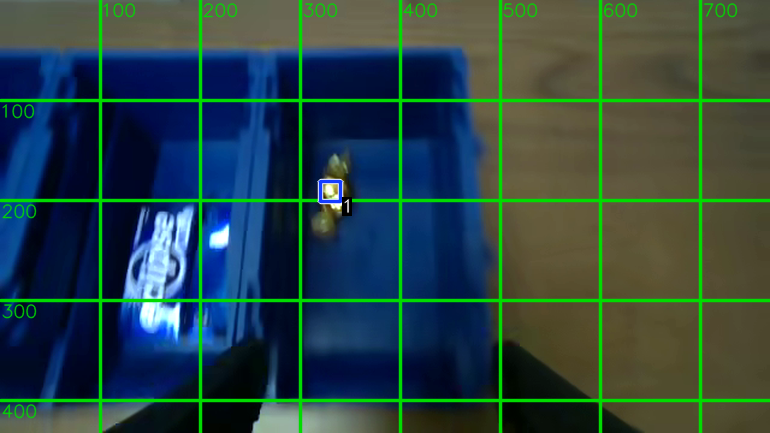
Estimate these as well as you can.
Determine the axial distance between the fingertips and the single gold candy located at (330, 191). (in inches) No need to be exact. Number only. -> 6
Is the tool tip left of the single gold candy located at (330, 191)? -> no
